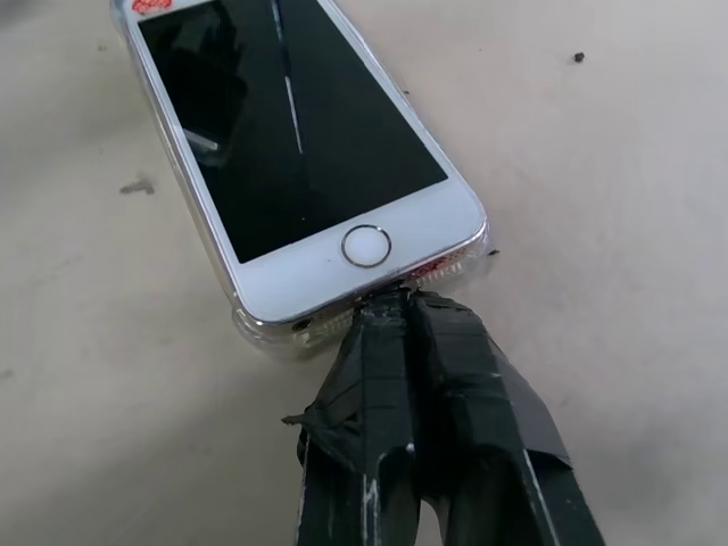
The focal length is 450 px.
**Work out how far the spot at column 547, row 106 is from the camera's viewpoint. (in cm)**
Around 12.7 centimetres.

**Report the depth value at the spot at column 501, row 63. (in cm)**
Around 13.2 centimetres.

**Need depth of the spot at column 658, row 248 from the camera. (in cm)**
Around 10.9 centimetres.

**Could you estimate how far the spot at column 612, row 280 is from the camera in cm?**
Around 10.6 centimetres.

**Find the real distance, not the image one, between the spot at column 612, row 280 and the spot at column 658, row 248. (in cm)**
Around 1.6 centimetres.

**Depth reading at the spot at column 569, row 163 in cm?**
Around 11.9 centimetres.

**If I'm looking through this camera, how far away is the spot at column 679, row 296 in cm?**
Around 10.4 centimetres.

